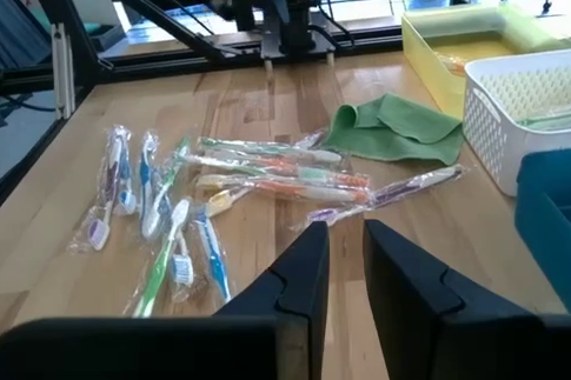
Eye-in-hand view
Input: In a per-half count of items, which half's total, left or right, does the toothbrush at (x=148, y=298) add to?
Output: left
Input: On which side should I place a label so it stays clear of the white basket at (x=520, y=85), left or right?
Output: left
